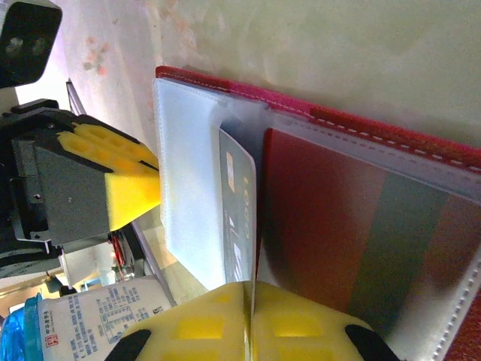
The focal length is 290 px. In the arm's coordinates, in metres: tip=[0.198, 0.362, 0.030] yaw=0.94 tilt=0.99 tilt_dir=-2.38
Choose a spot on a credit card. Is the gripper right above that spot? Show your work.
Credit card: at (239, 218)
Going straight down, the gripper lands at: (282, 279)
Error right in the image ~ -0.013 m
Error up in the image ~ 0.021 m
Image right, in the arm's axes = (cos(yaw), sin(yaw)) = (cos(0.94), sin(0.94)) = (0.590, 0.808)
Image up, in the arm's axes = (-sin(yaw), cos(yaw)) = (-0.808, 0.590)
Move = error right * image right + error up * image up = -0.013 * (0.590, 0.808) + 0.021 * (-0.808, 0.590) = (-0.025, 0.002) m
Goal = tip + move = (0.198, 0.362) + (-0.025, 0.002) = (0.173, 0.364) m
Length of the move = sqrt((-0.025)**2 + 0.002**2) = 0.025 m
Lined up (within 0.02 m)? 0.025 >= 0.02, so no
